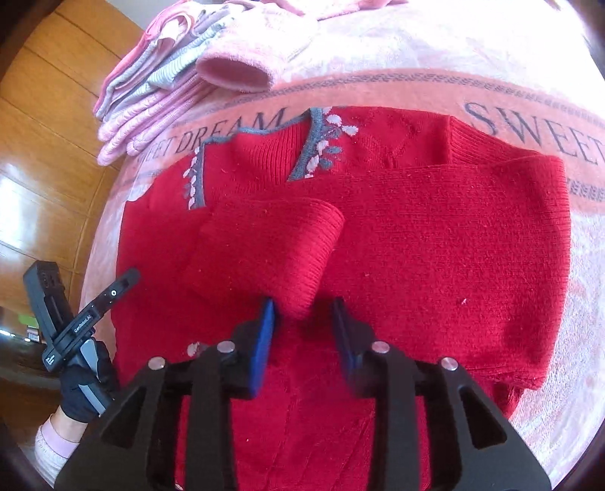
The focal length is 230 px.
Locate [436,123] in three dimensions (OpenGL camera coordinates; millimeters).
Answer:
(94, 88, -128)

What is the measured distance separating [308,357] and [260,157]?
0.161 meters

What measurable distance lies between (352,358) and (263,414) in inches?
3.97

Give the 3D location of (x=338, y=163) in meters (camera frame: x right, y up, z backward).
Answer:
(0.024, 0.059, -0.155)

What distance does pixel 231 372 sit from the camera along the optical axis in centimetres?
7.0

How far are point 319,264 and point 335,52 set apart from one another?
0.282 meters

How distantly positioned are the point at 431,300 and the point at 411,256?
0.026 meters

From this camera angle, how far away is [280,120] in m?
0.211

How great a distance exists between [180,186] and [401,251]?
26.3 cm

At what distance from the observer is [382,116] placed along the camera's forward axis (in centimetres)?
15.0

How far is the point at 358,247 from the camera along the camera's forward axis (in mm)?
129

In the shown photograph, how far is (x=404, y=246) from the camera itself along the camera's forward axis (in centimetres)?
11.8

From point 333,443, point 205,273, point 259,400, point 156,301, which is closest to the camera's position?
point 333,443

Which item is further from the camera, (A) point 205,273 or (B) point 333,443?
(A) point 205,273

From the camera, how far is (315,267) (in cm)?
12.4

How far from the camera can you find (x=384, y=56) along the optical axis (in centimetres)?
18.4

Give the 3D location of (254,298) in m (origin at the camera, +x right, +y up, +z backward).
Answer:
(-0.029, -0.030, -0.131)

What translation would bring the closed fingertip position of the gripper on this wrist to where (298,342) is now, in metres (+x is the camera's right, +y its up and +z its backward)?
(-0.004, -0.021, -0.004)

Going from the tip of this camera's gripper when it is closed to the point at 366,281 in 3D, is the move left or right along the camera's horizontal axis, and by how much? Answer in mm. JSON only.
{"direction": "right", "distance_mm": 33}

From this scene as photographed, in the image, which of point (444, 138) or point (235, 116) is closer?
point (444, 138)

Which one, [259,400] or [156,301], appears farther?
[156,301]

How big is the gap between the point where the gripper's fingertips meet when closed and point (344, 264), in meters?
0.035

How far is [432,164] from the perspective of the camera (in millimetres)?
124

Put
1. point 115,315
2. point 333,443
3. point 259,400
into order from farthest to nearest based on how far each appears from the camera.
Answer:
point 115,315, point 259,400, point 333,443

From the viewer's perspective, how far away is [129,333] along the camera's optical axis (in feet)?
0.722

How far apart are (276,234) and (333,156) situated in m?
0.073

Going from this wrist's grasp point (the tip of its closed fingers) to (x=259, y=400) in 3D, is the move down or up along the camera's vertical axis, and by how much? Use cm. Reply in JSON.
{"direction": "down", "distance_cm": 6.8}
